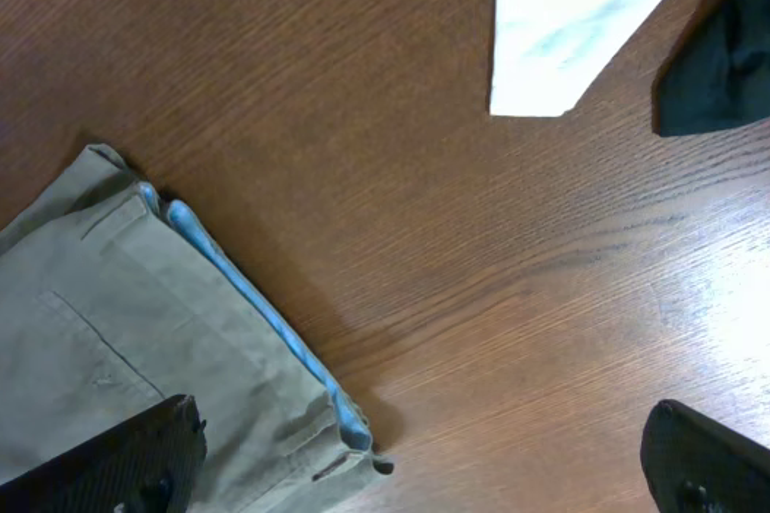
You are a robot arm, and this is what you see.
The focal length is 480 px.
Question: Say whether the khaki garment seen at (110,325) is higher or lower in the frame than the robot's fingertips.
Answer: higher

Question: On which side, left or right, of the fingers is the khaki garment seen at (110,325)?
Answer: left

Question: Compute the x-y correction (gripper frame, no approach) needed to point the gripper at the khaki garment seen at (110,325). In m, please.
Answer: left by 0.214; down by 0.110

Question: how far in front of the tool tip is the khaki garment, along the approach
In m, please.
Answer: 0.197

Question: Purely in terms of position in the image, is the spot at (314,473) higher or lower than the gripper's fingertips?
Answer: lower

